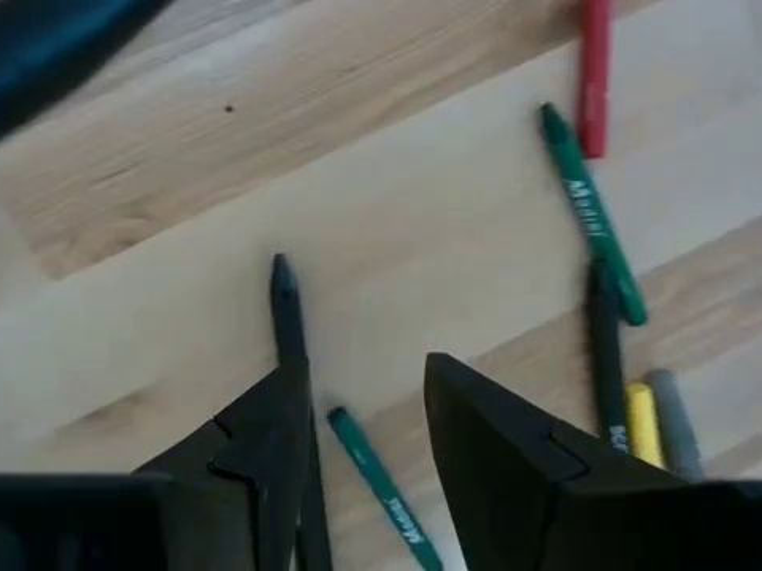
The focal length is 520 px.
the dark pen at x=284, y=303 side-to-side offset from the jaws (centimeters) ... left by 2
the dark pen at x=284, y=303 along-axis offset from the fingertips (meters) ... 0.06
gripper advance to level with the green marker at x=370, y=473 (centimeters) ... 6
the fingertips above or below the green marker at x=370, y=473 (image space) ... above
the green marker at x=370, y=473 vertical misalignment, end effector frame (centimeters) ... down by 7
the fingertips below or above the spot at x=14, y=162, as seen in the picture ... below
